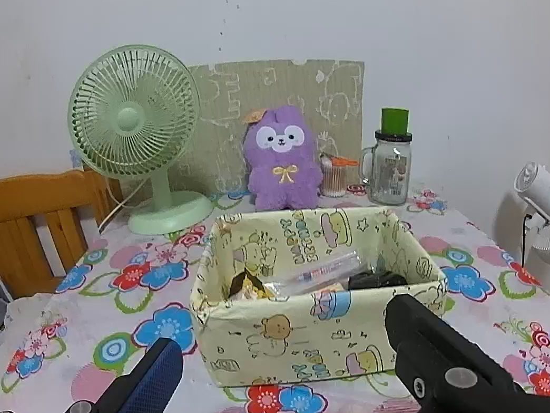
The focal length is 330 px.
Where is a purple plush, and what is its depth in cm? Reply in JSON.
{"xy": [286, 175], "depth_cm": 56.8}
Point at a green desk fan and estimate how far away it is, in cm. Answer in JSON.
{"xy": [134, 107], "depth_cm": 37.8}
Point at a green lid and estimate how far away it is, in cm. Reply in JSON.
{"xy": [395, 118], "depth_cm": 54.8}
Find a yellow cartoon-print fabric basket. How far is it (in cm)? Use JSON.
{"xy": [322, 335], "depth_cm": 23.5}
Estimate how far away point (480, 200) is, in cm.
81.8
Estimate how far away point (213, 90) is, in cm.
58.9
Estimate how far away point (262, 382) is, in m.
0.257
